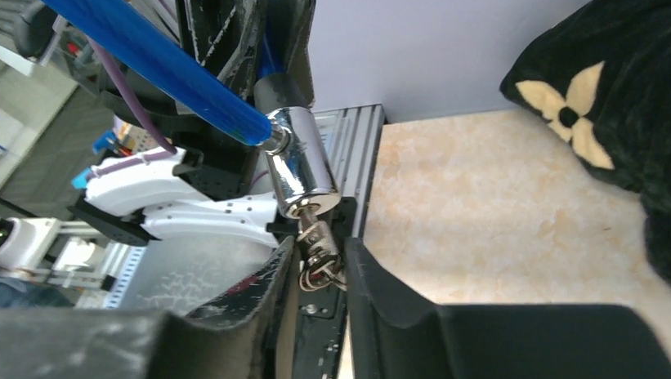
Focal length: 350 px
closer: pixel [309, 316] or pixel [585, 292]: pixel [585, 292]
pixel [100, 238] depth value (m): 0.797
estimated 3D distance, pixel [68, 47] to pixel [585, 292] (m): 4.107
